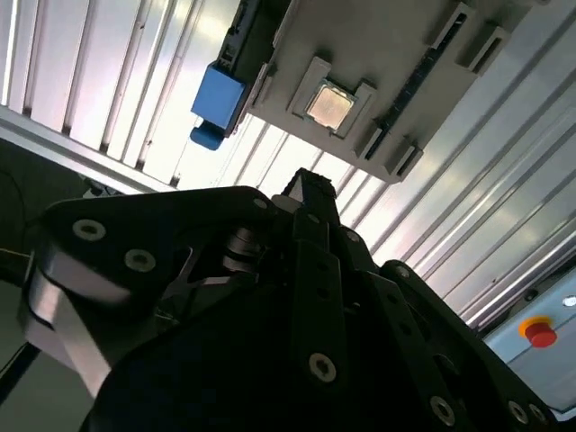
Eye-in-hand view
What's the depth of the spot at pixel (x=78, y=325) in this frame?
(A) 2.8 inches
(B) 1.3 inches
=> A
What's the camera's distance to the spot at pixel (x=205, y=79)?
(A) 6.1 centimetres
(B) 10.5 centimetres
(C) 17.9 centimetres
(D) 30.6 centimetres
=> C
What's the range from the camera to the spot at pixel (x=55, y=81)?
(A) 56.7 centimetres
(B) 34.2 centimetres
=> B
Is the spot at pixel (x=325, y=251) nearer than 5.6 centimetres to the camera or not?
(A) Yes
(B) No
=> B
